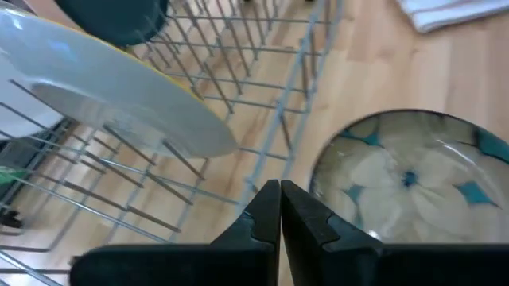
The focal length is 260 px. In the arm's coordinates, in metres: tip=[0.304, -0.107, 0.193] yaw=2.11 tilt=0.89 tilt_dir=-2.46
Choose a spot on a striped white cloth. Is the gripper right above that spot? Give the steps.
Striped white cloth: at (433, 14)
Going straight down, the gripper lands at: (299, 253)
Offset right in the image ~ 0.224 m
Offset up in the image ~ 0.314 m
Image right, in the arm's axes = (cos(yaw), sin(yaw)) = (cos(2.11), sin(2.11)) = (-0.513, 0.858)
Image up, in the arm's axes = (-sin(yaw), cos(yaw)) = (-0.858, -0.513)
Move = offset right * image right + offset up * image up = 0.224 * (-0.513, 0.858) + 0.314 * (-0.858, -0.513) = (-0.384, 0.031) m
Target = tip + move = (0.304, -0.107) + (-0.384, 0.031) = (-0.080, -0.076) m
Length of the move = sqrt((-0.384)**2 + 0.031**2) = 0.385 m
Lined up (within 0.02 m)? 0.385 >= 0.02, so no
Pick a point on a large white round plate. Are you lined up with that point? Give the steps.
Large white round plate: at (108, 90)
Going straight down, the gripper lands at: (299, 253)
Offset right in the image ~ -0.095 m
Offset up in the image ~ 0.063 m
Image right, in the arm's axes = (cos(yaw), sin(yaw)) = (cos(2.11), sin(2.11)) = (-0.513, 0.858)
Image up, in the arm's axes = (-sin(yaw), cos(yaw)) = (-0.858, -0.513)
Move = offset right * image right + offset up * image up = -0.095 * (-0.513, 0.858) + 0.063 * (-0.858, -0.513) = (-0.005, -0.114) m
Target = tip + move = (0.304, -0.107) + (-0.005, -0.114) = (0.299, -0.221) m
Length of the move = sqrt((-0.005)**2 + (-0.114)**2) = 0.114 m
Lined up (within 0.02 m)? 0.114 >= 0.02, so no
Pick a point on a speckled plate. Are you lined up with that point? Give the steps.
Speckled plate: at (410, 171)
Going straight down, the gripper lands at: (299, 253)
Offset right in the image ~ 0.128 m
Offset up in the image ~ 0.076 m
Image right, in the arm's axes = (cos(yaw), sin(yaw)) = (cos(2.11), sin(2.11)) = (-0.513, 0.858)
Image up, in the arm's axes = (-sin(yaw), cos(yaw)) = (-0.858, -0.513)
Move = offset right * image right + offset up * image up = 0.128 * (-0.513, 0.858) + 0.076 * (-0.858, -0.513) = (-0.131, 0.071) m
Target = tip + move = (0.304, -0.107) + (-0.131, 0.071) = (0.173, -0.036) m
Length of the move = sqrt((-0.131)**2 + 0.071**2) = 0.149 m
Lined up (within 0.02 m)? 0.149 >= 0.02, so no
